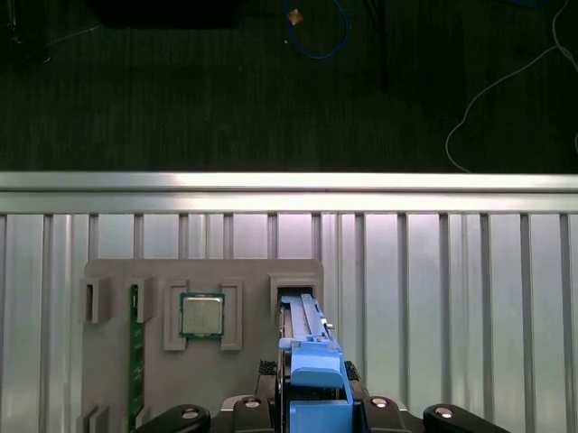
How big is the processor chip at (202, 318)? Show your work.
Physical size ≈ 3.6 cm
Endpoints: (202, 293), (202, 337)
Apparent size = 337 - 293 = 44 px
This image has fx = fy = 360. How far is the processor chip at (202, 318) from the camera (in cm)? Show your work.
Distance = focal length · physical size / apparent size = 360 · 3.6 / 44 = 29.5 cm
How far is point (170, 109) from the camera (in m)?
1.133
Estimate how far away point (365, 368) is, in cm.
32.2
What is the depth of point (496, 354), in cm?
32.8
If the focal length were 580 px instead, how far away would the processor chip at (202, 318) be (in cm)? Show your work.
Distance = focal length · physical size / apparent size = 580 · 3.6 / 44 = 47.5 cm
